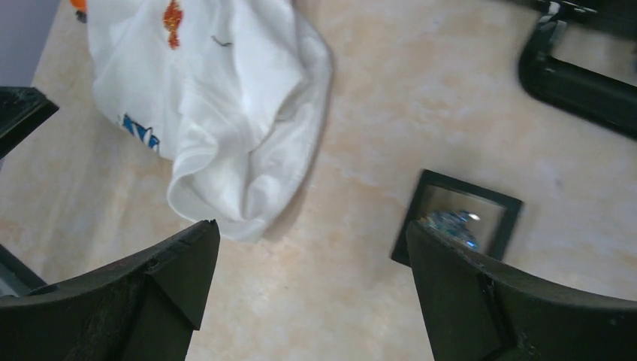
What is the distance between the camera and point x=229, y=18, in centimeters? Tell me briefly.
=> The distance between the lens and point x=229, y=18 is 29.1 centimeters.
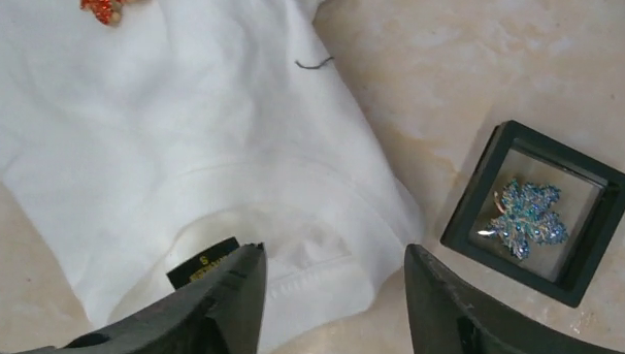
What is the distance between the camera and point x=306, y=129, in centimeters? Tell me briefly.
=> The distance between the lens and point x=306, y=129 is 23.2 centimeters.
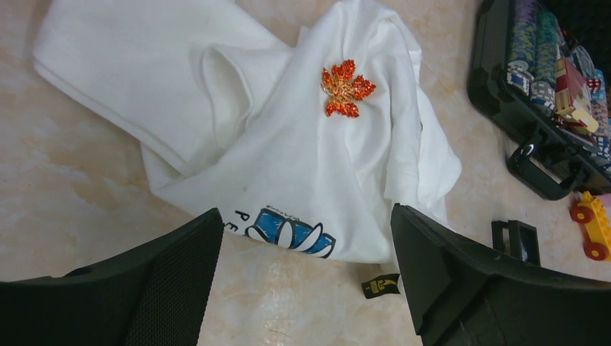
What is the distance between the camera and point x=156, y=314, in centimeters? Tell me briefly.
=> The distance between the lens and point x=156, y=314 is 8.3 centimeters.
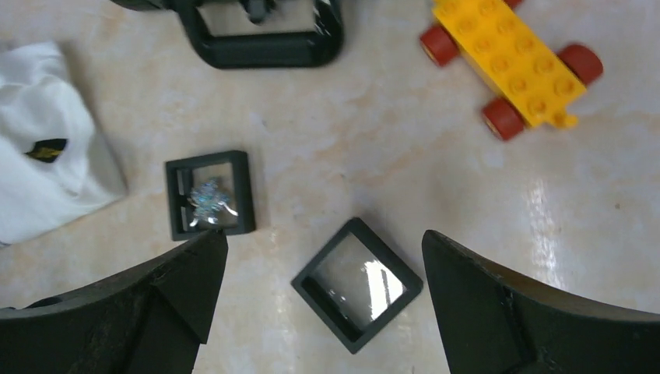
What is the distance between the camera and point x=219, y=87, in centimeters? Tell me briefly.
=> The distance between the lens and point x=219, y=87 is 30.1 centimeters.
